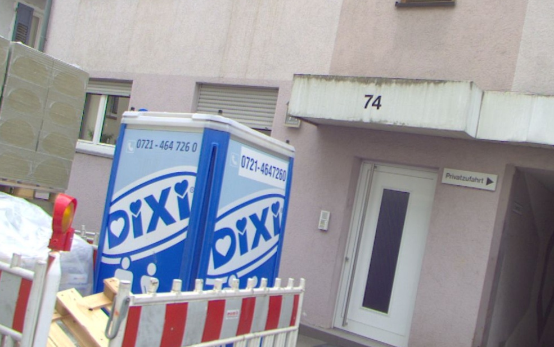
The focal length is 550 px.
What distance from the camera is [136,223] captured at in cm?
456

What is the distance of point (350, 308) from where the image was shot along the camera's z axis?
6892mm

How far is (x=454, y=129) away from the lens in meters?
5.65

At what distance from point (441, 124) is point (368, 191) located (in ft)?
5.43

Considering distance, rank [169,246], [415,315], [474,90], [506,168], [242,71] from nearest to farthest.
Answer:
[169,246]
[474,90]
[506,168]
[415,315]
[242,71]

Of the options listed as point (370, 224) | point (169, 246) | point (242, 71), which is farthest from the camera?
point (242, 71)

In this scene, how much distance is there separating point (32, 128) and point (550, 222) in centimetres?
750

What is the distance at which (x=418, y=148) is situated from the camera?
656 cm

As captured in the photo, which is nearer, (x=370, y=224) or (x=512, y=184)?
(x=512, y=184)

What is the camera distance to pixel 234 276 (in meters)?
4.48

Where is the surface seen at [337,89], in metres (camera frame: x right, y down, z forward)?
(0.72, -0.94, 6.54)

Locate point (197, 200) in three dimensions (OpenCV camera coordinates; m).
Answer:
(-0.60, 0.20, 4.27)

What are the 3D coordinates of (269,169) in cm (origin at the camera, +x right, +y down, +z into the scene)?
(-5, -3, 481)

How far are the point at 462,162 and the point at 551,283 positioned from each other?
189 inches

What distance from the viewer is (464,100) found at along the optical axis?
5607 mm

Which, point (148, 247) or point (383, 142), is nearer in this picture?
point (148, 247)

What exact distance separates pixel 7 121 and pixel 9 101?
0.19 meters

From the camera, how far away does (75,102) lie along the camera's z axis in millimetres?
5861

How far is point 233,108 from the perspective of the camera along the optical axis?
847 centimetres

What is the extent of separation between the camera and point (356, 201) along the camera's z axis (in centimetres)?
715

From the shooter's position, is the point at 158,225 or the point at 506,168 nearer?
the point at 158,225

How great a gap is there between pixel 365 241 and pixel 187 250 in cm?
334

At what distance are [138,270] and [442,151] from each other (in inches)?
147
